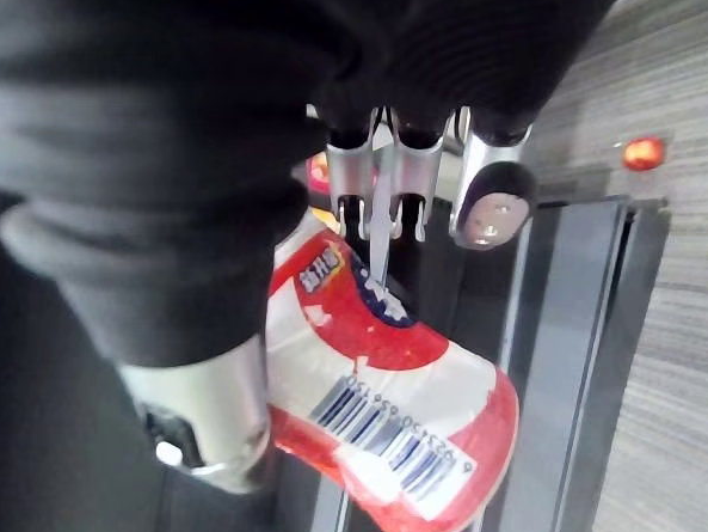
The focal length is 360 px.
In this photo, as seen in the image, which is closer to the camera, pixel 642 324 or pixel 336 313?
pixel 336 313

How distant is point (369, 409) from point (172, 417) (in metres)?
0.047

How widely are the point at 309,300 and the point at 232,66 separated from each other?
63 millimetres

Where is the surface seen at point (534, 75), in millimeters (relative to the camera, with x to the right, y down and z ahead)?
(33, -35, 68)

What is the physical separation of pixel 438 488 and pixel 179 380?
2.83 inches

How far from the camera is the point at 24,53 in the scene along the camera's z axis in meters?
0.037

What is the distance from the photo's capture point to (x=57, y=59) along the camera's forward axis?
3.8cm

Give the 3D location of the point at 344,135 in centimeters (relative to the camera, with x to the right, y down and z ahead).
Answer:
(-0.3, -4.6, 12.8)

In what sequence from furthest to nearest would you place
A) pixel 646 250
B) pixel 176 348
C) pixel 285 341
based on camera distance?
1. pixel 646 250
2. pixel 285 341
3. pixel 176 348

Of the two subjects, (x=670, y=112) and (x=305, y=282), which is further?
(x=670, y=112)

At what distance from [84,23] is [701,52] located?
0.923m

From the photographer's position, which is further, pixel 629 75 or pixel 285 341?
pixel 629 75

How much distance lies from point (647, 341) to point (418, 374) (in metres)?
0.733

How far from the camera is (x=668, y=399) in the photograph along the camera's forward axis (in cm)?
59.1

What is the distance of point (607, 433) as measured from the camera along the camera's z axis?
0.653 m

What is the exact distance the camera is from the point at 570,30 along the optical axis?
0.197 feet

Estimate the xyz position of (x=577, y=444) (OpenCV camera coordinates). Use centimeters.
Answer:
(37.0, 29.6, 59.3)

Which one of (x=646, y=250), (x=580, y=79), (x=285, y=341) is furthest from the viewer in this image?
(x=580, y=79)

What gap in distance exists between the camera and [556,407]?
0.607 metres

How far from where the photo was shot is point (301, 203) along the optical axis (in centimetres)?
6.4

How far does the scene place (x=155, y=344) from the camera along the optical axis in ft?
0.199

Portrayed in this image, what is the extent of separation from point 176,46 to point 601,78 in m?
0.986

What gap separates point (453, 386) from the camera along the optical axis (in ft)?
0.328
